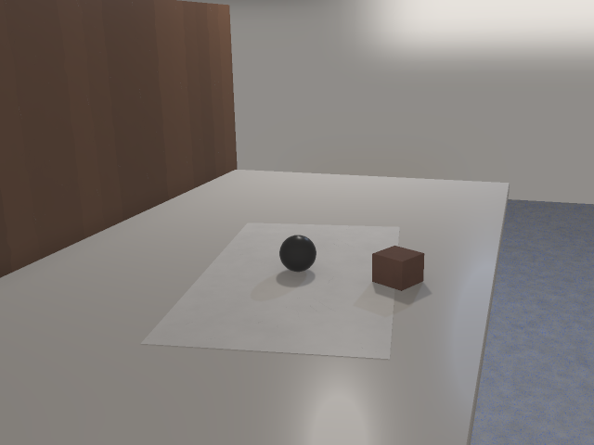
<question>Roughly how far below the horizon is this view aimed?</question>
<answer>16 deg</answer>
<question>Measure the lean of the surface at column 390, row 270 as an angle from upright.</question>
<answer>0 deg</answer>
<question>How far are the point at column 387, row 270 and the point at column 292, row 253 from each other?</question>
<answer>6.6 inches</answer>
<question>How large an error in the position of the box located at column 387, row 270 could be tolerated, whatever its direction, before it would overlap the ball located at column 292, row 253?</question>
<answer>4.3 inches</answer>
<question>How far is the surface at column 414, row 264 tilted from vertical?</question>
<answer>0 deg</answer>
